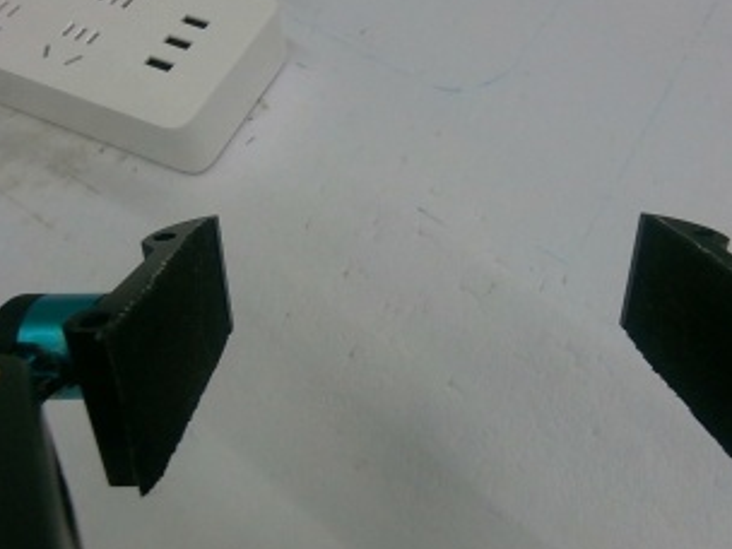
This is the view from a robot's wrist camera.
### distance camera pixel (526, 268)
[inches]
8.2 inches.

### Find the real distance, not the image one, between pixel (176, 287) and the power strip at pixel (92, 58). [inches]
7.1 inches.

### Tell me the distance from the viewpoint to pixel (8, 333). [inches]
3.2 inches.

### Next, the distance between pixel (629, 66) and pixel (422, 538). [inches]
9.6 inches.

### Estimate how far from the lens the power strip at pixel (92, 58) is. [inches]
8.8 inches.

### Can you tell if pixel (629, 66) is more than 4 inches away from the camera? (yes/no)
Yes.

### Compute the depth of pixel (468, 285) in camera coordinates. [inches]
8.1 inches.

